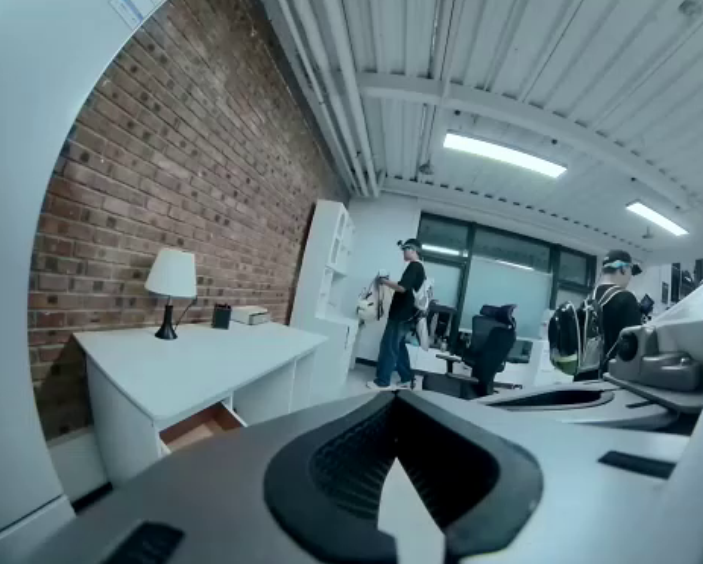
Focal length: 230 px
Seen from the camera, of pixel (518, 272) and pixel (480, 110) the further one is pixel (518, 272).
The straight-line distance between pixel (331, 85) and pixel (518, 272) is 3.70 m.
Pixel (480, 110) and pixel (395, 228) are 2.03 m apart.
